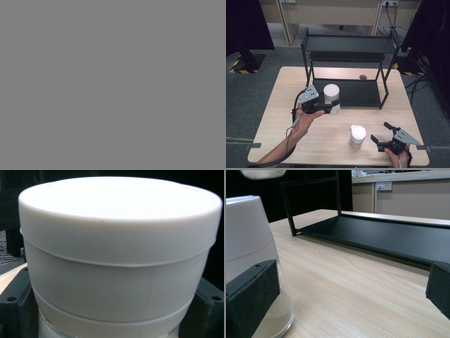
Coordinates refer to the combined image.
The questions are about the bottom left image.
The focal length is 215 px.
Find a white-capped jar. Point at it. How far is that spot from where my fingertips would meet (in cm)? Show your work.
Where the fingertips would meet: at (106, 274), depth ≈ 11.2 cm
White-capped jar: at (119, 266), depth ≈ 5.1 cm
Forward = object depth - fingertip depth = 5.1 - 11.2 = -6.1 cm
Right of the fingertips ≈ -0.3 cm
Down from the fingertips ≈ -0.6 cm
Distance = √(forward² + right² + down²) = √((-6.1)² + (-0.3)² + (-0.6)²) = 6.1 cm
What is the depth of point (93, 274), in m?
0.053
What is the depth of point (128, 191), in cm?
7.1
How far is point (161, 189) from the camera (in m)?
0.074
